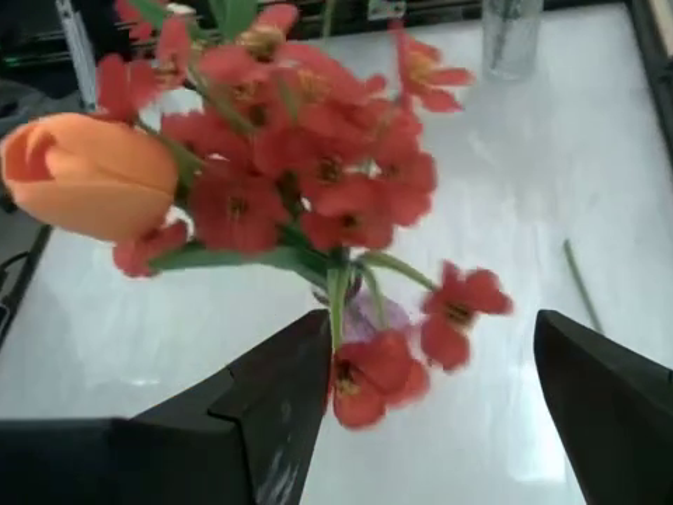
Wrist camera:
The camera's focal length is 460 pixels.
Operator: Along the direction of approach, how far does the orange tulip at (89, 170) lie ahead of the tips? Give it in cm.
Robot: about 2.3 centimeters
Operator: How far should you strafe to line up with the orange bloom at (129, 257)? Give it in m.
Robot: left: 0.110 meters
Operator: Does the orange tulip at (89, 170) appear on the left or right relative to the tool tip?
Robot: left
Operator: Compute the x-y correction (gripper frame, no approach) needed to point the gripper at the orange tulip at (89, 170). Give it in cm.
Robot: left: 9.1 centimeters, then up: 3.5 centimeters
